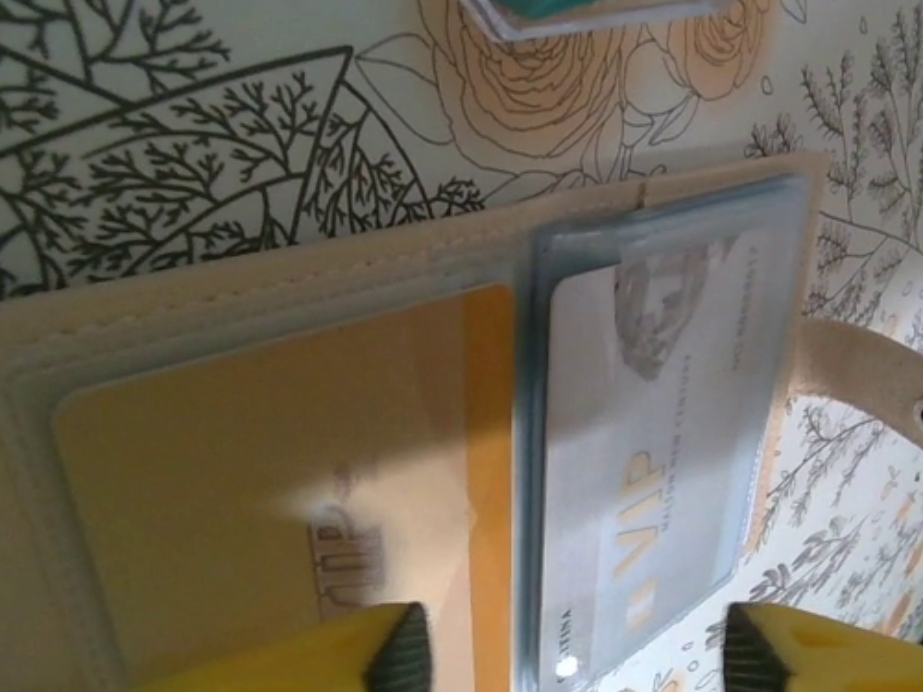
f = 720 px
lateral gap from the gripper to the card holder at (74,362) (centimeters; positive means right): -4.9
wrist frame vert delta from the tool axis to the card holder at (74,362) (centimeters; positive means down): -4.3
